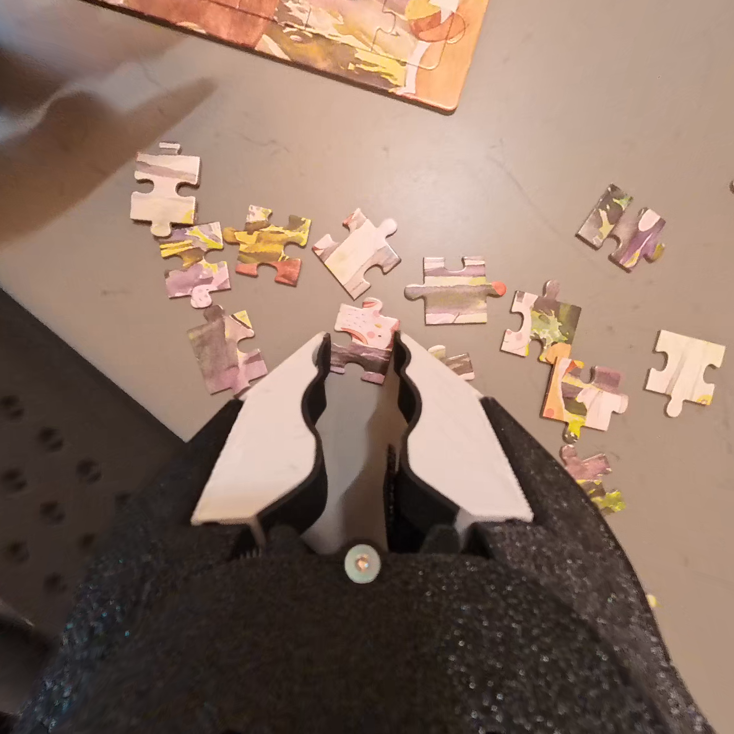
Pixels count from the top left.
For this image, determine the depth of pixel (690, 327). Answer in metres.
0.158
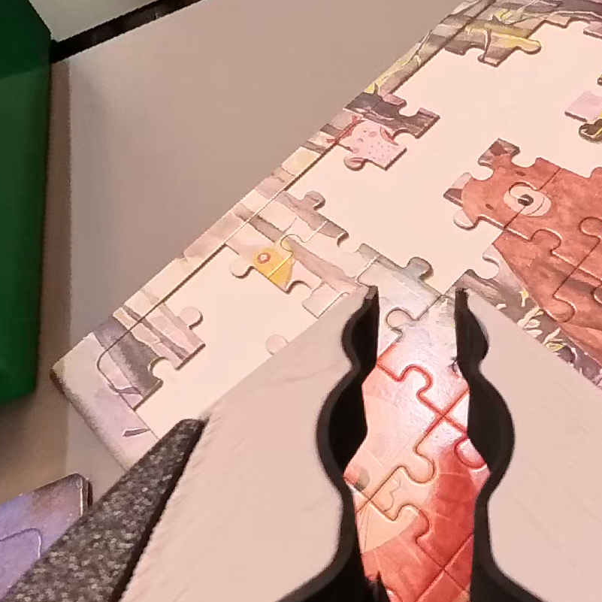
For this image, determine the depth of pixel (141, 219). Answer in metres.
0.296
